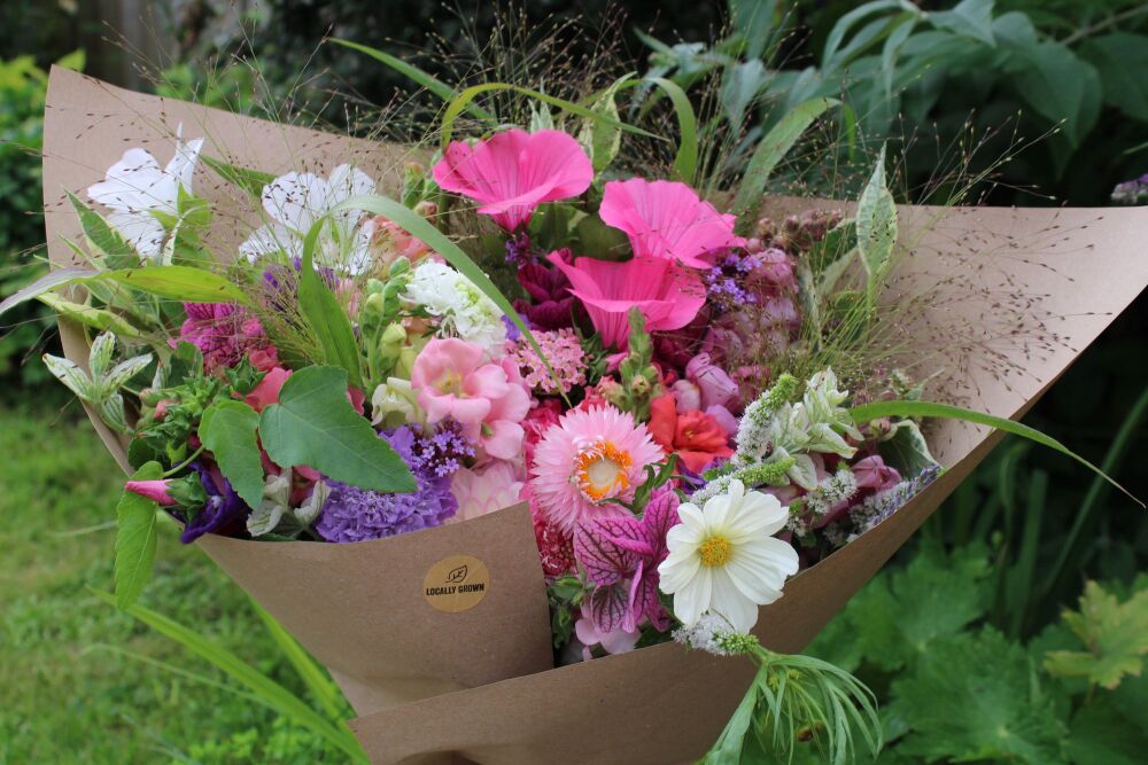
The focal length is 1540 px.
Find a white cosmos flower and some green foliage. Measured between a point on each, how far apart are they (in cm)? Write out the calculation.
White cosmos flower: at (727, 557), depth ≈ 68.7 cm
Green foliage: at (330, 434), depth ≈ 68.2 cm
Difference across the image ≈ 18.5 cm
Depth difference = 68.7 - 68.2 = 0.5 cm
Total distance = √(difference across the image² + depth difference²) = √(18.5² + 0.5²) = 18.5 cm
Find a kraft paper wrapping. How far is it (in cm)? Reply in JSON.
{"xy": [315, 577], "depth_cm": 70.5}
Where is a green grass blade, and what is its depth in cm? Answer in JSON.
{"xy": [447, 254], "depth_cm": 67.1}
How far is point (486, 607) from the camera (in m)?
0.71
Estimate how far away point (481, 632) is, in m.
0.73
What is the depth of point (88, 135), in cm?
87.1
